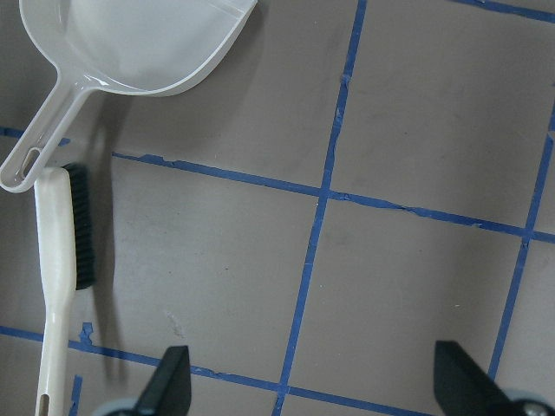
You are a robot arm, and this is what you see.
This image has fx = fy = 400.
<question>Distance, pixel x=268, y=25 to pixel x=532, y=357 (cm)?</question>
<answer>49.0 centimeters</answer>
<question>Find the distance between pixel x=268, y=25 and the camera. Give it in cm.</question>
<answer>45.3 centimeters</answer>
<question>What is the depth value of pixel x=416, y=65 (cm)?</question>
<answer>45.0 centimeters</answer>
